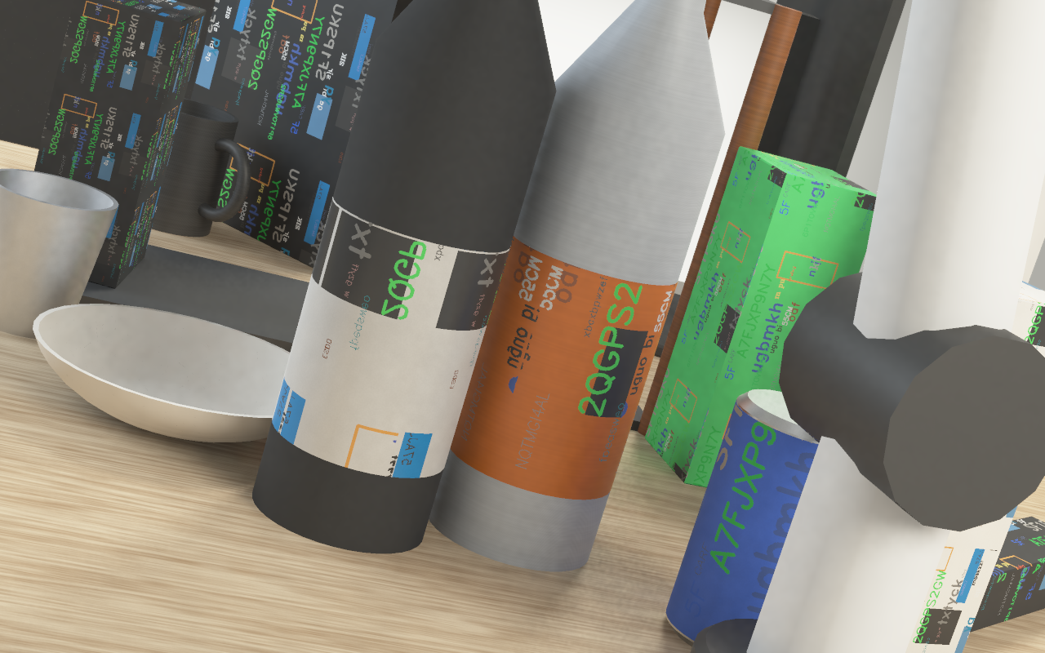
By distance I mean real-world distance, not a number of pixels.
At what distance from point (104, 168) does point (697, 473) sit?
1.352 feet

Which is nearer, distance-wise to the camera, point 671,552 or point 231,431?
point 231,431

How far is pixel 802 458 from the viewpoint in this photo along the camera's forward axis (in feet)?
2.828

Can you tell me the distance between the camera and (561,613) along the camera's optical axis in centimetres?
89.0

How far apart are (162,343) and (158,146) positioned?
0.179 m

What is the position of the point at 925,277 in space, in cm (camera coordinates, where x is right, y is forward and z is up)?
(16.0, 73.9, 2.0)

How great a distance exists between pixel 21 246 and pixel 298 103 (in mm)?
412

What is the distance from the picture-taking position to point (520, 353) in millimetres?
913

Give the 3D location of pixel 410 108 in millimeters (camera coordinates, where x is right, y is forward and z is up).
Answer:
(-51, 841, 98)

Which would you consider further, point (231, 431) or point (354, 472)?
point (231, 431)

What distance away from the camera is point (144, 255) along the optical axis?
1.258m

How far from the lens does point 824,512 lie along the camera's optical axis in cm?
77.7

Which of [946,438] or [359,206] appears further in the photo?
[359,206]

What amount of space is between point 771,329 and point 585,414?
252 mm

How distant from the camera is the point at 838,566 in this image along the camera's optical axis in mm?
773

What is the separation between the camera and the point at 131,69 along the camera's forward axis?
1.138 m

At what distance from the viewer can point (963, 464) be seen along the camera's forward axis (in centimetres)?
74.6
